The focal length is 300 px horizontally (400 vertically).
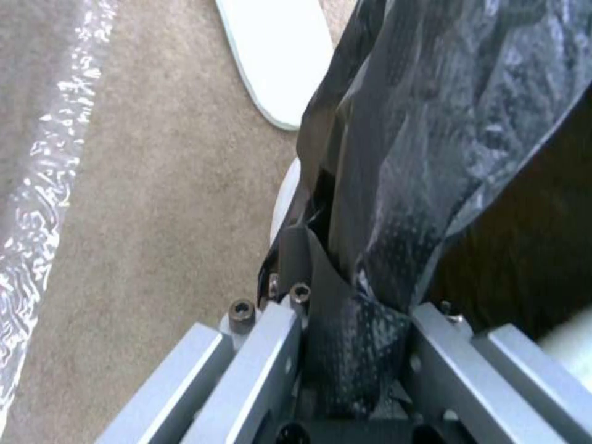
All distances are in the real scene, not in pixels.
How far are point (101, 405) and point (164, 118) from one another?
0.23 m

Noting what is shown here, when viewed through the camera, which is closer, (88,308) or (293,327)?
(293,327)

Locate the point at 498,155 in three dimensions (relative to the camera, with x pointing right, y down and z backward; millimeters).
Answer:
(44, -11, -64)

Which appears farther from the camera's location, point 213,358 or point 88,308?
point 88,308

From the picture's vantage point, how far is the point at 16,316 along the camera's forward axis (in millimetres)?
275

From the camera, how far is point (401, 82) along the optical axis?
68 millimetres

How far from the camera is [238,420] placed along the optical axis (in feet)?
0.20

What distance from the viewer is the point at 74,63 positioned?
0.31 m

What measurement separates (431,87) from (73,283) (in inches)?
13.56

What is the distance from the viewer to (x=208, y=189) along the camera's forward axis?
347 mm

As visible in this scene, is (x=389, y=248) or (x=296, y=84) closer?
(x=389, y=248)

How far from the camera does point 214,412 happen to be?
0.06m

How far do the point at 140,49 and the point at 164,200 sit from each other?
131 millimetres

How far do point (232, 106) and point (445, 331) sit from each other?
334 millimetres

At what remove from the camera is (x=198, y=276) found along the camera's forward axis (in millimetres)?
334

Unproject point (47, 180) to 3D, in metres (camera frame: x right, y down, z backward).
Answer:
(-0.244, -0.030, -0.293)

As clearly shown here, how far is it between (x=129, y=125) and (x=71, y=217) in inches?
3.61

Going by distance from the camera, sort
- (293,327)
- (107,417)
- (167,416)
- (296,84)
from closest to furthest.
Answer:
(167,416)
(293,327)
(107,417)
(296,84)

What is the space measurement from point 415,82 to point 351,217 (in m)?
0.03

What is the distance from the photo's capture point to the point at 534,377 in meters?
0.07

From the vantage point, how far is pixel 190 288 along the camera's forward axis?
0.33 m

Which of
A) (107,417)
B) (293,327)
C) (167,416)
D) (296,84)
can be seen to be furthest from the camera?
(296,84)

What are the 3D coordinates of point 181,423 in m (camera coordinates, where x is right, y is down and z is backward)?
(-0.026, 0.034, -0.068)
